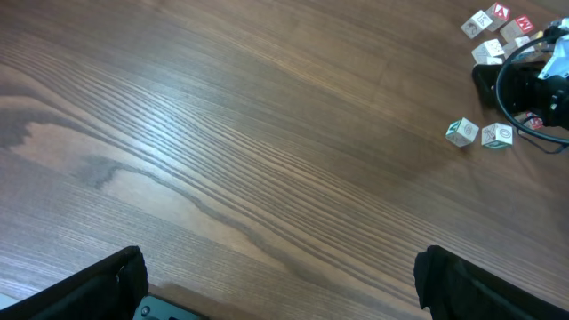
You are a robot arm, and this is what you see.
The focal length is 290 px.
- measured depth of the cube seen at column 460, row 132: 43.6 cm
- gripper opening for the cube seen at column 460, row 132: 3.8 cm
